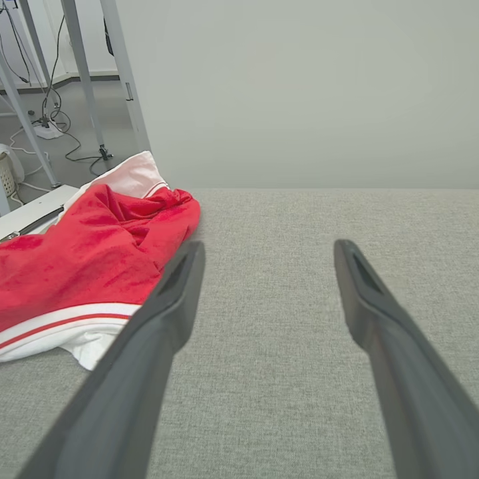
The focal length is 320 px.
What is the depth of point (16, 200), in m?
1.07
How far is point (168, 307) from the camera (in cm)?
8.1
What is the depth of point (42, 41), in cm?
197.9
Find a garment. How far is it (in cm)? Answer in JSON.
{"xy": [72, 277], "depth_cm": 23.6}
